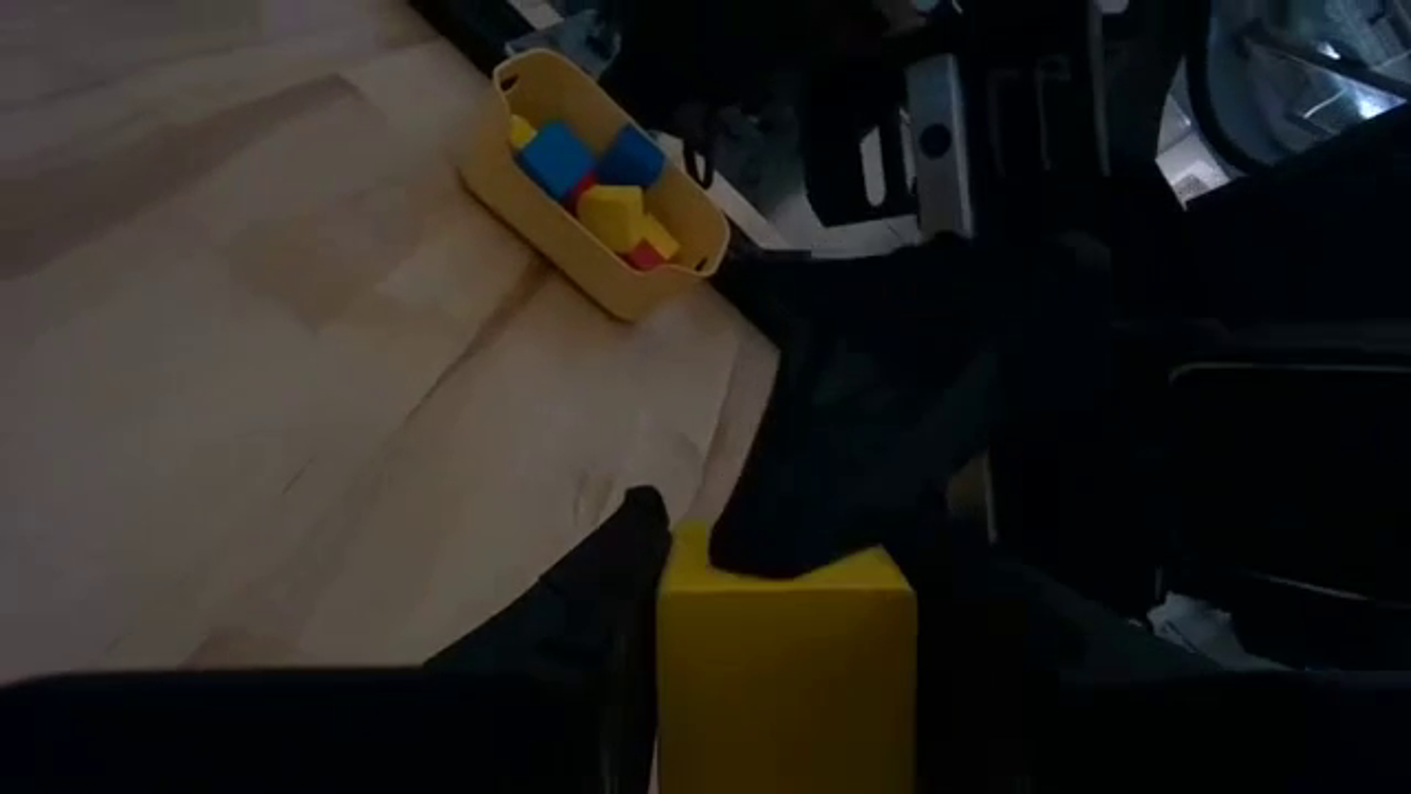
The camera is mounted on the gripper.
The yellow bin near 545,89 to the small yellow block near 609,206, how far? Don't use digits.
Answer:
Ninety-three millimetres
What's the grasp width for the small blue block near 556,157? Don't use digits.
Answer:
Thirty-one millimetres
